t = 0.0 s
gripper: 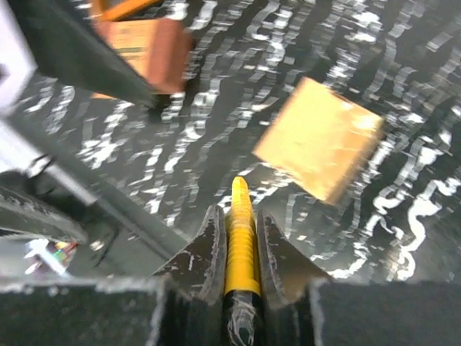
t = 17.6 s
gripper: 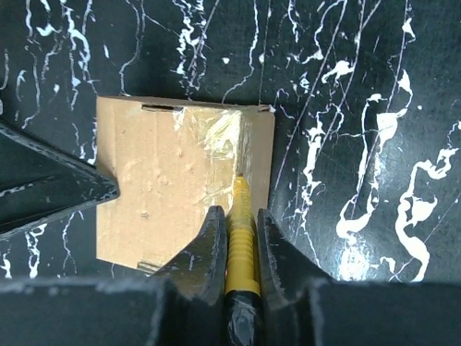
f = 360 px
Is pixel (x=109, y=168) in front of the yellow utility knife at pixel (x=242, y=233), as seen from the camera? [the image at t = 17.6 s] Nope.
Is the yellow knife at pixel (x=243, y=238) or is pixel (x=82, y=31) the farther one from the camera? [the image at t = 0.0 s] pixel (x=82, y=31)
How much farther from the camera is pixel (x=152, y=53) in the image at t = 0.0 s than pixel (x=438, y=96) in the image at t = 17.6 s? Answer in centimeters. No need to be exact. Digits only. 31
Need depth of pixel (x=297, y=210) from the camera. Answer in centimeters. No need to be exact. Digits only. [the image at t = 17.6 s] 27
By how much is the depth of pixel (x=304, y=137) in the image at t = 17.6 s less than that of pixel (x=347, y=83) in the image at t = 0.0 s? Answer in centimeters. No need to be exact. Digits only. 21
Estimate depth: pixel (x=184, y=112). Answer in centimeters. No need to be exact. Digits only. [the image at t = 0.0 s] 56
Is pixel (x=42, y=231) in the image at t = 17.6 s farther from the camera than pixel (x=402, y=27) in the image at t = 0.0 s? Nope.
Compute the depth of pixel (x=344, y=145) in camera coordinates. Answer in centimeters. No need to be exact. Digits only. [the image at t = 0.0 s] 40
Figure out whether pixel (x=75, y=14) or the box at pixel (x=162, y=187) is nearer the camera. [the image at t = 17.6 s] box at pixel (x=162, y=187)
